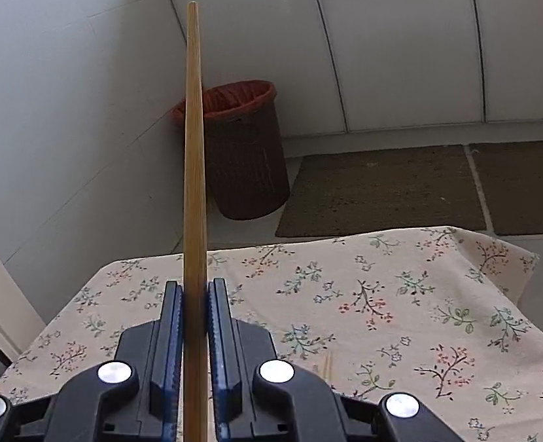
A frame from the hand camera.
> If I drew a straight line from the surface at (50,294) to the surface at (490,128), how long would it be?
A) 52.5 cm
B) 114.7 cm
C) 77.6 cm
B
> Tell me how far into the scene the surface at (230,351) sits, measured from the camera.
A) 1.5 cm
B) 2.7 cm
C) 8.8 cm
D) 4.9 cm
C
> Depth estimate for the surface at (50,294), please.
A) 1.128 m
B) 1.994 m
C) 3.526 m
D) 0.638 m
D
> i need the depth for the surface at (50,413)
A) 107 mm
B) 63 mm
B
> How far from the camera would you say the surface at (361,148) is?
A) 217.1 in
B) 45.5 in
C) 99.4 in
B
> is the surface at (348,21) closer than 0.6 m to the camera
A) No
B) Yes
A
